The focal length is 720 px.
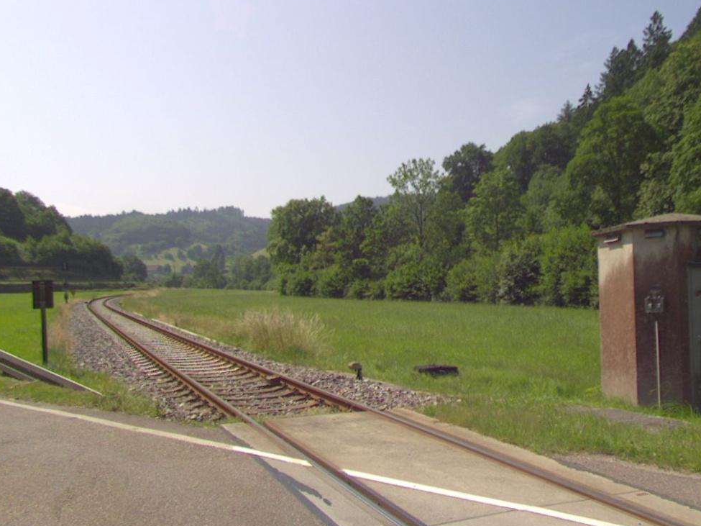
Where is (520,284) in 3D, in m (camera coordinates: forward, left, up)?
(58.64, -14.14, -1.76)

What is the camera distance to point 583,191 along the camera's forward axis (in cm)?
4753

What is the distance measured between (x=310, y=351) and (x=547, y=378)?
6.38m

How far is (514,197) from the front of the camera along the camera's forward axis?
72.0 m

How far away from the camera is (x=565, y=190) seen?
49810 mm

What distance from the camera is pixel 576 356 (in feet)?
65.7

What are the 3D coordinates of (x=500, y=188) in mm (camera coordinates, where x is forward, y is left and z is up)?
(70283, -14945, 7108)

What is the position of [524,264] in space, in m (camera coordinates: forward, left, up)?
(59.34, -14.68, -0.12)

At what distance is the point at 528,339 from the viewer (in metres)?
24.9

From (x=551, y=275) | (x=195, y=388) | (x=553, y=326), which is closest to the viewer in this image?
(x=195, y=388)

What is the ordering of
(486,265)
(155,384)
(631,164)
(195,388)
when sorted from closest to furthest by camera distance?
(195,388)
(155,384)
(631,164)
(486,265)

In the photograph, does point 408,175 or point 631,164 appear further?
point 408,175

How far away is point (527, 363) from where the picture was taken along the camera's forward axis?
19.2 metres

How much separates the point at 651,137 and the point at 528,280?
15.3 m

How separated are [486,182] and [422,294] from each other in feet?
44.1

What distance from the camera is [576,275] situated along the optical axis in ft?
171

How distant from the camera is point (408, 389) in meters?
11.7

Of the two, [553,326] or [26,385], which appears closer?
[26,385]

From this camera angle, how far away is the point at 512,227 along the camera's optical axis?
231ft

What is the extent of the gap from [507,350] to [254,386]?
10913 millimetres

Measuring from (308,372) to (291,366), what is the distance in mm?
1933

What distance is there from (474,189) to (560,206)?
902 inches
